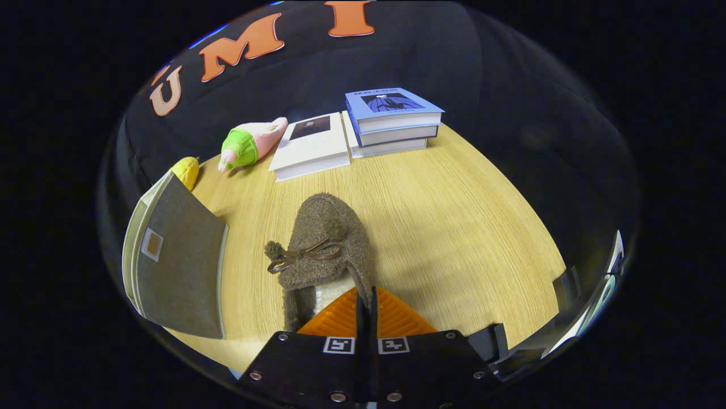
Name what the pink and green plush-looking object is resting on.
on the wooden table

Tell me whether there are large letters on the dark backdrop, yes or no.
Yes, there are large letters on the dark backdrop.

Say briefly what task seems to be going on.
picking up or placing a shoe

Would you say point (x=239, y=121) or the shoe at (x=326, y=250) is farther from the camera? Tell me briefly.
Point (x=239, y=121) is the farther one.

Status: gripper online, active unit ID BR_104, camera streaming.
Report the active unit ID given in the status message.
The active unit ID is BR_104.

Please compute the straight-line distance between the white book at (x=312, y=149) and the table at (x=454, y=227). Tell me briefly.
Around 12.3 inches, point to point.

